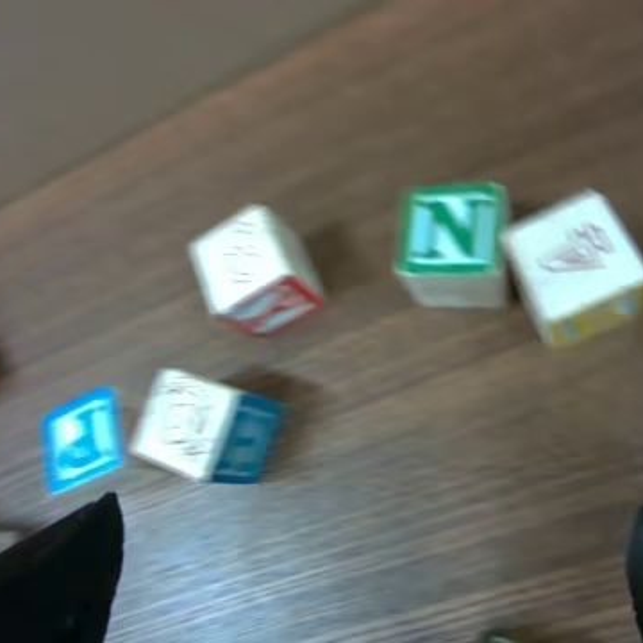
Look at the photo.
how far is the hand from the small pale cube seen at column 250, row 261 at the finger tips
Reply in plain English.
My estimate: 4.7 in.

